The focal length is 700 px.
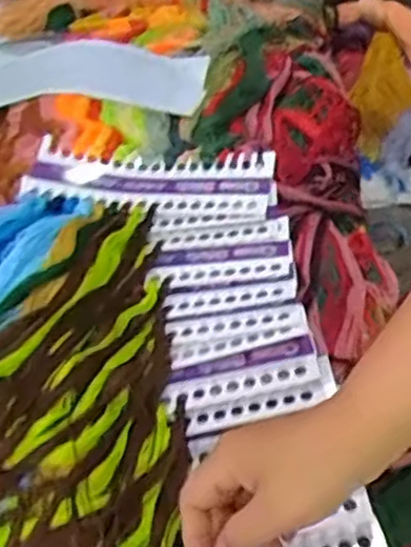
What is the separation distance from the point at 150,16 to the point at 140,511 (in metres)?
0.638

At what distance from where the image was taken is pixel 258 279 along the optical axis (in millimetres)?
605

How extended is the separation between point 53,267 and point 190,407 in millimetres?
173

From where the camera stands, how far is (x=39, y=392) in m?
0.532

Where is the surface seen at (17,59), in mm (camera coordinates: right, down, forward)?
(-240, -274, 905)

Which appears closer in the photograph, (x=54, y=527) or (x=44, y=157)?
(x=54, y=527)

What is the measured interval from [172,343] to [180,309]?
0.034 m

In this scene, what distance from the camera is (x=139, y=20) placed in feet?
2.938

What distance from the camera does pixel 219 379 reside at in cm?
55.9

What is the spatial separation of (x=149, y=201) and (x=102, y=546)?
318 mm

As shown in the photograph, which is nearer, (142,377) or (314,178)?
(142,377)

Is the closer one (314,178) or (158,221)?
(158,221)

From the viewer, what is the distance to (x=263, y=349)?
56.2cm

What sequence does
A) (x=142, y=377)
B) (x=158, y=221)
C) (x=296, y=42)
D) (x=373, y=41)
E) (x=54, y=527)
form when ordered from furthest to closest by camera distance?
(x=373, y=41) > (x=296, y=42) > (x=158, y=221) > (x=142, y=377) > (x=54, y=527)

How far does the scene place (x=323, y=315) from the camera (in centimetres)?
61.8

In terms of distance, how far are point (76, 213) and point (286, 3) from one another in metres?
0.469

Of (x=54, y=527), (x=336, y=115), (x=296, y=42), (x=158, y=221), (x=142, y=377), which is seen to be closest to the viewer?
(x=54, y=527)

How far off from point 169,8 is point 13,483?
63.2cm

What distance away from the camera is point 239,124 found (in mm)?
744

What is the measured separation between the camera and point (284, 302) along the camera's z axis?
58.3 centimetres

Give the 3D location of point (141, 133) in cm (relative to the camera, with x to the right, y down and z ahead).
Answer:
(-6.7, -14.7, 73.7)

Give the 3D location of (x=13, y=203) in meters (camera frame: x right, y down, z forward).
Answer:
(-0.184, -0.067, 0.682)

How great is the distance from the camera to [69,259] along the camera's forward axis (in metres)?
0.604
